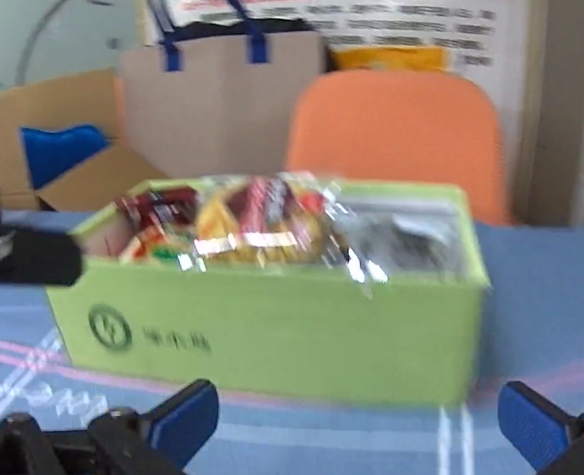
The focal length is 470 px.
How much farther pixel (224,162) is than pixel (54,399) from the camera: 655 millimetres.
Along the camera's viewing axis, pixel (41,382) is 311 millimetres out.
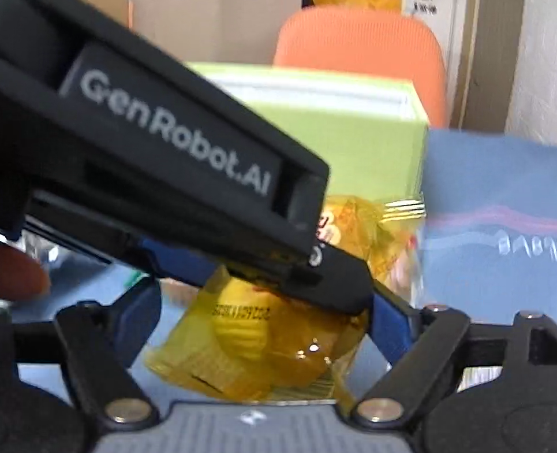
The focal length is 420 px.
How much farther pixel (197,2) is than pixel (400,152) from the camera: 594 millimetres.
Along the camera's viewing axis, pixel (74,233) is 130 millimetres out.
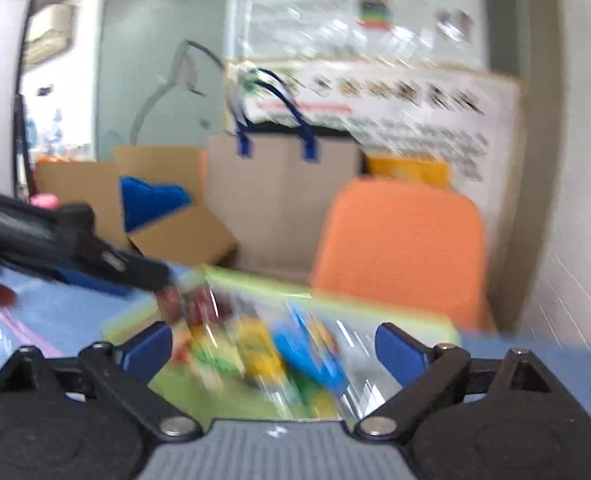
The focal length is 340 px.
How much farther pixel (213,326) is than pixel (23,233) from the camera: 191 millimetres.
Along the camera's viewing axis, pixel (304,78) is 1012 millimetres out.
